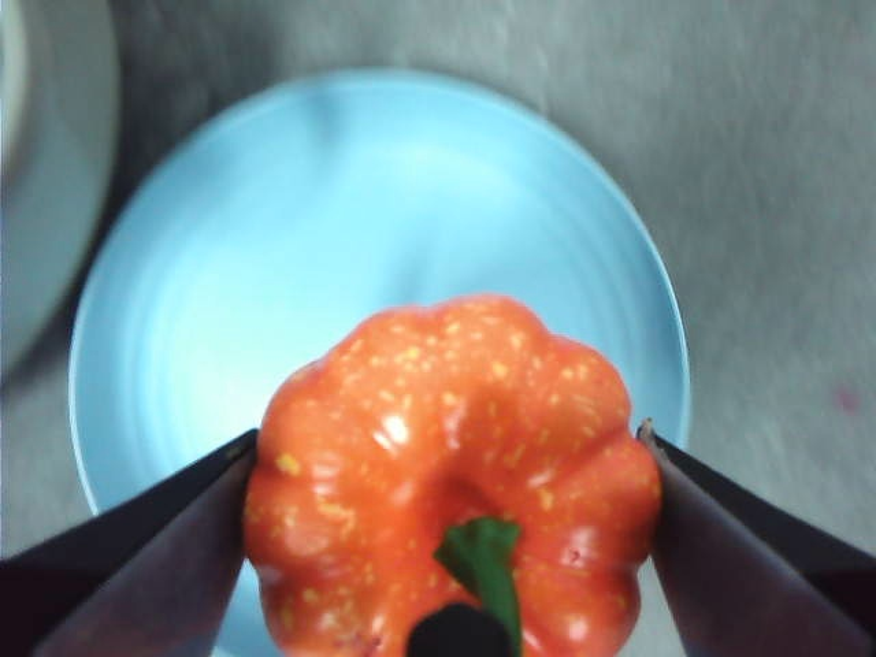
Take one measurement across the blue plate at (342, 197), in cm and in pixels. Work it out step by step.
Real span ≈ 19.1 cm
Edges: (80, 308), (651, 242)
Span in the image = sqrt((651 - 80)^2 + (308 - 242)^2) = 575 px
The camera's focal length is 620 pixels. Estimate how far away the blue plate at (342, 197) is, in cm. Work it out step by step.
Distance = focal length * real span / span in the image = 620 * 19.1 / 575 = 20.6 cm
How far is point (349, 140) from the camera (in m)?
0.220
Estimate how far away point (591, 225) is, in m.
0.222
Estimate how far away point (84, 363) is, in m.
0.204
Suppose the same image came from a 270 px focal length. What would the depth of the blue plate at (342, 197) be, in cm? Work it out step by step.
Distance = focal length * real span / span in the image = 270 * 19.1 / 575 = 9.0 cm
